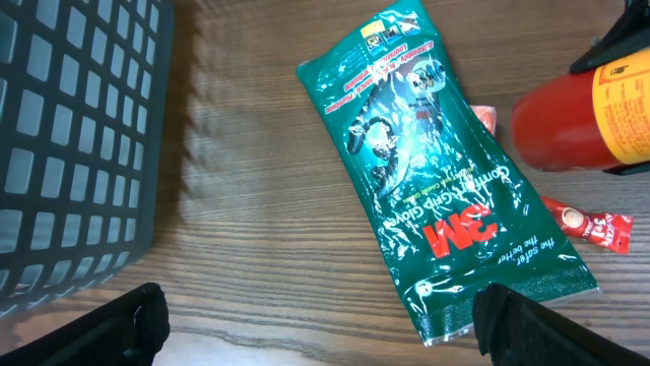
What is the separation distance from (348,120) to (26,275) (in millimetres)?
268

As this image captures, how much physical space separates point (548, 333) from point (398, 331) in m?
0.263

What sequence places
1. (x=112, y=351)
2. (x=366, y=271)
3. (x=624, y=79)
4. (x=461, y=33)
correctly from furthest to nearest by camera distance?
(x=461, y=33) > (x=366, y=271) > (x=624, y=79) > (x=112, y=351)

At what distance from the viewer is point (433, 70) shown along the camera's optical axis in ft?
0.950

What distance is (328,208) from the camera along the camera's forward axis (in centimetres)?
33.4

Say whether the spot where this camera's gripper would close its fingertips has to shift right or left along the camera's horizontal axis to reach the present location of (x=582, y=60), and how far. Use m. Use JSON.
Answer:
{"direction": "right", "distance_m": 0.146}

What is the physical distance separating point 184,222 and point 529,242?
32.6 centimetres

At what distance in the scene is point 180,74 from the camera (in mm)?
381

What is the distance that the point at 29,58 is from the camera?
200 mm

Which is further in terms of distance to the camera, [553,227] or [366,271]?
[366,271]

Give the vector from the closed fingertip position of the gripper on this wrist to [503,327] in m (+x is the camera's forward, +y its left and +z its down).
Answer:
(-0.009, -0.048, 0.004)

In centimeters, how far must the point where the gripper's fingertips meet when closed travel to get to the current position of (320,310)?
24.2

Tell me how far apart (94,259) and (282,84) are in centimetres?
24.0

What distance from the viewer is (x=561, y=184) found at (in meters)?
0.307

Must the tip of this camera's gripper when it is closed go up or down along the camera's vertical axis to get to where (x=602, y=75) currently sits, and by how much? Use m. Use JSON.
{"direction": "up", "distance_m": 0.091}

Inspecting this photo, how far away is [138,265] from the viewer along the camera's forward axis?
1.158ft

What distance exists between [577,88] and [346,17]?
0.822ft

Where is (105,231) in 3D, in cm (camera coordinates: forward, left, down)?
(26.9, 18.2, 3.9)

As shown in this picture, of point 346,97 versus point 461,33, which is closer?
point 346,97

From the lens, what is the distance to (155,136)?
34.6 centimetres

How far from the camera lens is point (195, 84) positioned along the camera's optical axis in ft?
1.235

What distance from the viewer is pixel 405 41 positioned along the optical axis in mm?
302

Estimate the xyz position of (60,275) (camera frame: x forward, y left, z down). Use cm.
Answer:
(23.4, 19.1, 6.5)

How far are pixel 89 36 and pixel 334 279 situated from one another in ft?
0.943

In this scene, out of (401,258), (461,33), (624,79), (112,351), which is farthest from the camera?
(461,33)

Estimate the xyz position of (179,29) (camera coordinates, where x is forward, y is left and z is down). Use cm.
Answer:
(39.1, 17.5, -18.4)
